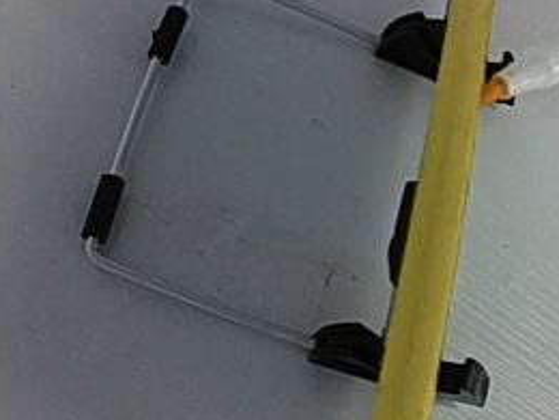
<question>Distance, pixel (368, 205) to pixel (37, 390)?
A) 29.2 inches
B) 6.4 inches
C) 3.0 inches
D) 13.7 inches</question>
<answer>B</answer>
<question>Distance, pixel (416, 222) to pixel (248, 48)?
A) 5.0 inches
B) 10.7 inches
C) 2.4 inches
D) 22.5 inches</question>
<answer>B</answer>
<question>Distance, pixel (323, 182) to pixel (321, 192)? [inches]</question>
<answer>0.2 inches</answer>
